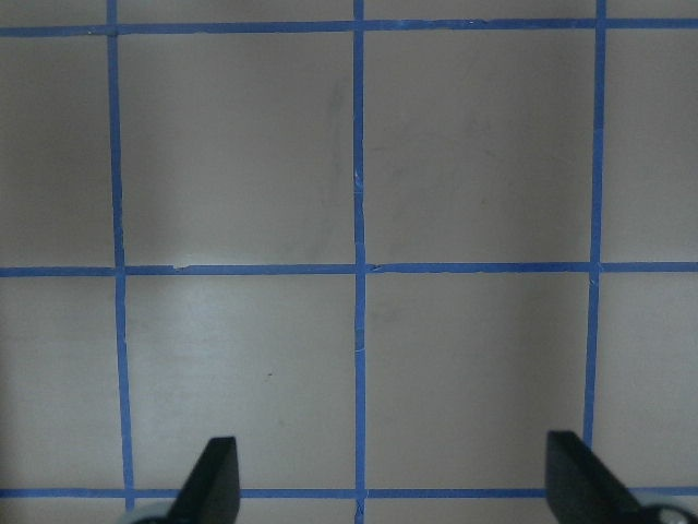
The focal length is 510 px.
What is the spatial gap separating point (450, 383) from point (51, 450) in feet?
1.40

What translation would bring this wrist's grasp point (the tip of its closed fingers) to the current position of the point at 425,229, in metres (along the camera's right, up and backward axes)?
(0.063, 0.090, -0.349)

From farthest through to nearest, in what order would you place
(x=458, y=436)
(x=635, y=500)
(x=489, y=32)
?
(x=458, y=436) > (x=489, y=32) > (x=635, y=500)

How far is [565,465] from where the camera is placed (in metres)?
0.13

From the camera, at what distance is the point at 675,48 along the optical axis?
1.614 feet

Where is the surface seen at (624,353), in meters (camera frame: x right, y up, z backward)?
(0.279, -0.093, -0.517)

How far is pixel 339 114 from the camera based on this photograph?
0.50 m

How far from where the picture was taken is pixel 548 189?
505 millimetres

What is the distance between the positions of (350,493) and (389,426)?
3.32 inches

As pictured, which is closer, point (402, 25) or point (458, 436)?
point (402, 25)

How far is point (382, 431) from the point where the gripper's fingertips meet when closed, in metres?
0.39

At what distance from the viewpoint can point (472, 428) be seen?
20.70 inches

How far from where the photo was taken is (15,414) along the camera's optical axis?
53.1cm

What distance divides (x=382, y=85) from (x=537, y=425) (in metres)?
0.38

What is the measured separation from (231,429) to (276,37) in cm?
39.9

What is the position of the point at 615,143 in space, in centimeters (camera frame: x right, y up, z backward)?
(26.1, 11.7, -50.0)

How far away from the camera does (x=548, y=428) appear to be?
1.721ft

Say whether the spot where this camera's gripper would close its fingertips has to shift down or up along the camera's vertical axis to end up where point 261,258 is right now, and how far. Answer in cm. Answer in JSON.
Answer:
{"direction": "up", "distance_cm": 6.2}

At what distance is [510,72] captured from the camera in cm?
49.6

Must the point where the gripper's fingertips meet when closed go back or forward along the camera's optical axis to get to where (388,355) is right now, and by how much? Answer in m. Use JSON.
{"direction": "forward", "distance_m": 0.360}

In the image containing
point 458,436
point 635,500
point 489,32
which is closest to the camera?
point 635,500

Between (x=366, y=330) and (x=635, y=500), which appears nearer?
(x=635, y=500)

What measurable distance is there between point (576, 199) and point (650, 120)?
4.11 inches

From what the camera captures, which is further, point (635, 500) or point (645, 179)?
point (645, 179)

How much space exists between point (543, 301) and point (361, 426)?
0.23 meters

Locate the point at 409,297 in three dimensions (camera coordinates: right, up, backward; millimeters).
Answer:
(59, -36, -515)

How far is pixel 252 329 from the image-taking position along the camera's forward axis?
52.0cm
